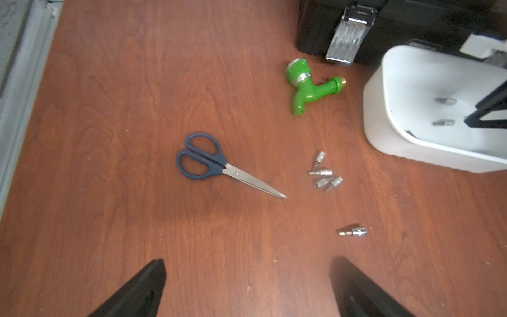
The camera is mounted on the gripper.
Operator: which direction does the green tap need to be dragged to reach the white storage box located at column 418, row 75, right or left?
[A] right [B] left
Robot: A
Operator: gripper needs to back off from the green tap — up or down in the frame?
[A] up [B] down
Robot: B
Operator: Versus the scissors, is the green tap further right or further left in the image?
[A] left [B] right
Robot: B
Operator: Which vertical direction in the image leads the gripper toward the white storage box located at column 418, row 75?
[A] down [B] up
Robot: B
Operator: To head to the scissors, should the green tap move down or up in the image?
[A] up [B] down
Robot: B
